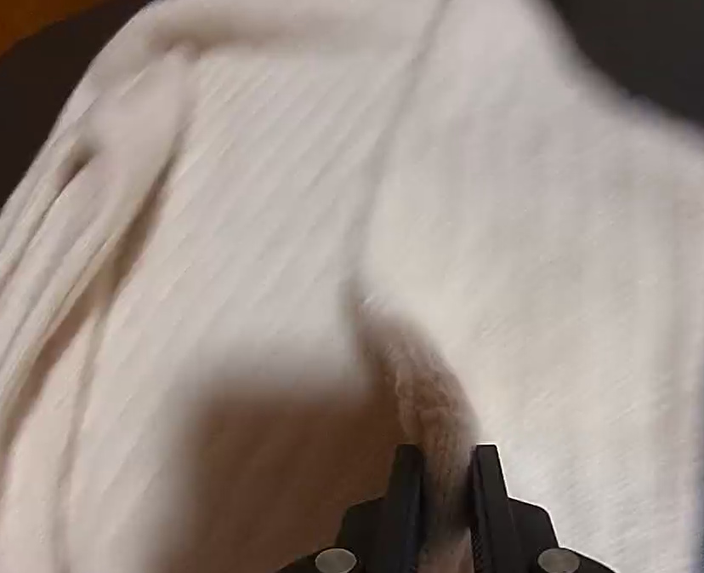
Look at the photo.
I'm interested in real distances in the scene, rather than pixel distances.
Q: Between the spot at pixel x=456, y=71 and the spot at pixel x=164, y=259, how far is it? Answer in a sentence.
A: That's roughly 18.2 centimetres.
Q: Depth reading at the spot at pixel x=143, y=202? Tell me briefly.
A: Somewhere near 27.5 centimetres.
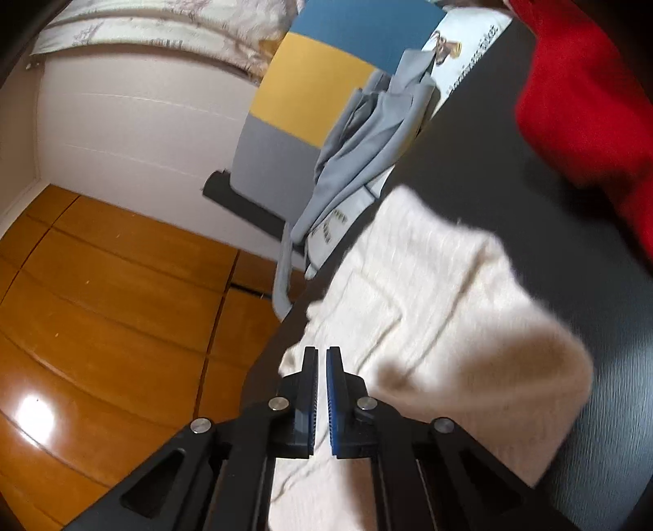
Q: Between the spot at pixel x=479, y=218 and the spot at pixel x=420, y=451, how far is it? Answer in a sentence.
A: That's roughly 17.4 centimetres.
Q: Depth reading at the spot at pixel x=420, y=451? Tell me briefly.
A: Somewhere near 6.1 centimetres.
